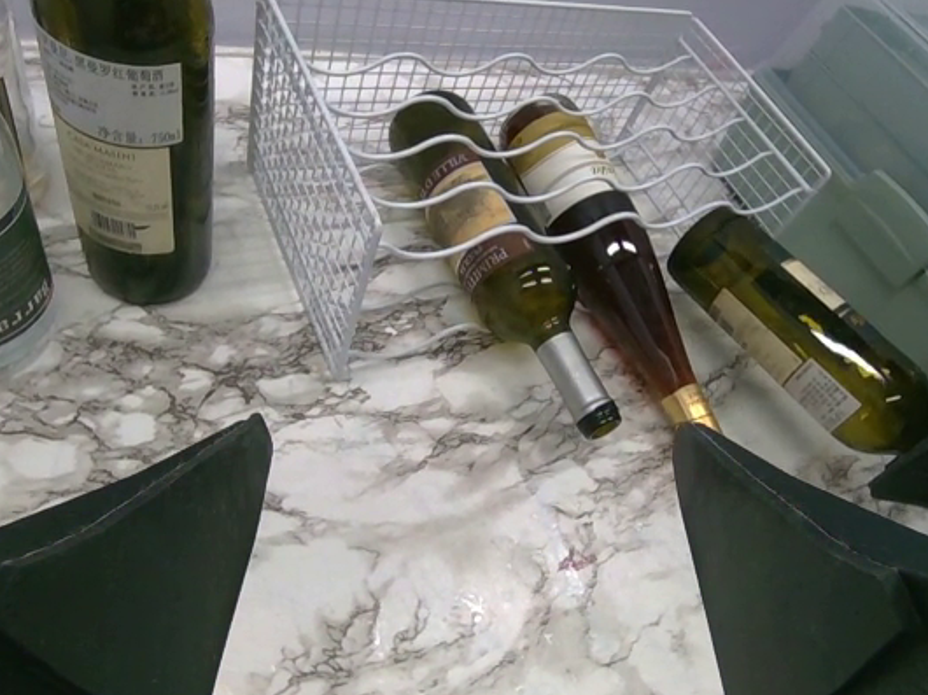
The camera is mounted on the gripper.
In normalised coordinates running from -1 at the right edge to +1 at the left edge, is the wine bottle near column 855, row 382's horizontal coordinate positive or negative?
negative

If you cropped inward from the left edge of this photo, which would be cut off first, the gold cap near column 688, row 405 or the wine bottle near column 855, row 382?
the gold cap

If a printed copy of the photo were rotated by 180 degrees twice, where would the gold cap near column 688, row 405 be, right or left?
right

